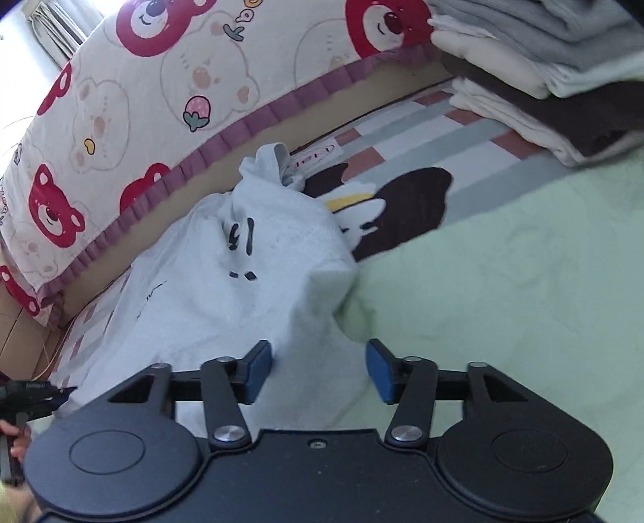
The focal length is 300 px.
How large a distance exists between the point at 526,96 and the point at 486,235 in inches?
7.31

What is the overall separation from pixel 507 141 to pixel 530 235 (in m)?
0.18

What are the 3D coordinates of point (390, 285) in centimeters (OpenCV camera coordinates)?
(5.8, 0.9, 23.8)

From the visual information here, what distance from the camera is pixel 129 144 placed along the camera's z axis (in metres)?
0.52

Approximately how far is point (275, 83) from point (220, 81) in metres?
0.11

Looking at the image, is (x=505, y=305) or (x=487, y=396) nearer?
(x=487, y=396)

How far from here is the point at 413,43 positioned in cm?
44.1

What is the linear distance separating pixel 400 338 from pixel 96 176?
0.73m

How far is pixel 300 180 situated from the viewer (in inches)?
17.49

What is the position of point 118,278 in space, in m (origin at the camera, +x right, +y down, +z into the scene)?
(-0.567, 0.010, 0.714)

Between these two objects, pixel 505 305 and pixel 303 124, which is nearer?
pixel 505 305

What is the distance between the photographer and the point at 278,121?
1.762 ft

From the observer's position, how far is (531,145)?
25.9 cm

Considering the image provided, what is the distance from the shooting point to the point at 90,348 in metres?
0.54

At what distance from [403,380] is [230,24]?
628mm

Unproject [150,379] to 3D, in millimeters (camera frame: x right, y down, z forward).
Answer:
(-52, 33, 79)

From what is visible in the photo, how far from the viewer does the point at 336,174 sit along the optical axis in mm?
431

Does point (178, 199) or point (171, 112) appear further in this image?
point (178, 199)

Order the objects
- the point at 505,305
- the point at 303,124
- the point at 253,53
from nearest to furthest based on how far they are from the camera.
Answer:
the point at 505,305 → the point at 253,53 → the point at 303,124

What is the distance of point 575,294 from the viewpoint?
0.466 feet

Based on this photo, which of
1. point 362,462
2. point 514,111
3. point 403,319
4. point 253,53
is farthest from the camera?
point 253,53

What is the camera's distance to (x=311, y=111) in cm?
53.2

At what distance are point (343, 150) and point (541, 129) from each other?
32.3cm
